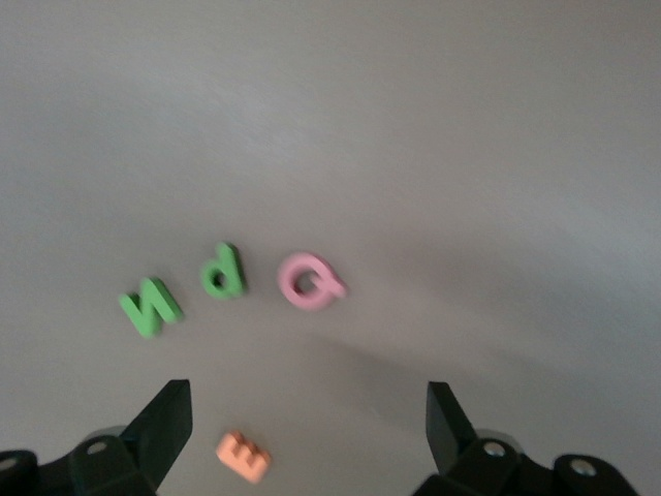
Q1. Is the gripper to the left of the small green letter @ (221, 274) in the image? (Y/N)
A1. N

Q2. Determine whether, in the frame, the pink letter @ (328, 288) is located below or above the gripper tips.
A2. above

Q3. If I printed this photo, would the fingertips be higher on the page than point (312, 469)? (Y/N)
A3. Y

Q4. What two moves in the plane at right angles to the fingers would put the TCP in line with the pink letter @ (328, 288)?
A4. right: 0.007 metres, then up: 0.033 metres

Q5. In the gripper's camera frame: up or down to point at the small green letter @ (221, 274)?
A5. up

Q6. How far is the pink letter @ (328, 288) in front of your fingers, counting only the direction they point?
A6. 0.081 metres

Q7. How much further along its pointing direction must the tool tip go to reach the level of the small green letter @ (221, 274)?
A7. 0.097 metres

